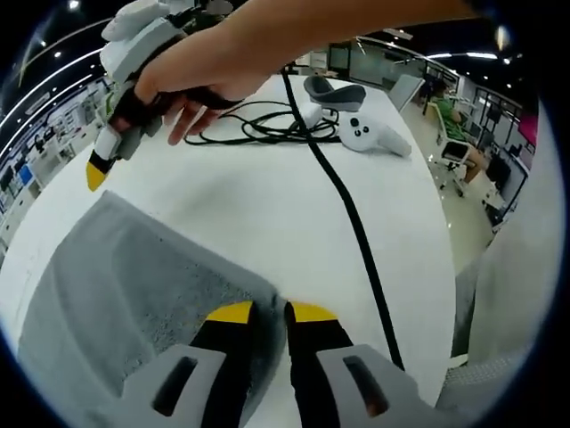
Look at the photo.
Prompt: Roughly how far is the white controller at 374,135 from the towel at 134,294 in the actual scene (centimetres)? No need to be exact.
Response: approx. 36 cm

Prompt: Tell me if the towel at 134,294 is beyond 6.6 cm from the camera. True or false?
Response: true

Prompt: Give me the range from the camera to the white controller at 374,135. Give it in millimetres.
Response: approx. 248 mm

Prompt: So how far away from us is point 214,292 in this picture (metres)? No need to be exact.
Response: approx. 0.13 m

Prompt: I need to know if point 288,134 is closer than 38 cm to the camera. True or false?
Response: true

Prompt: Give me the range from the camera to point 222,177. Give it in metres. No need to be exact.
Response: approx. 0.23 m

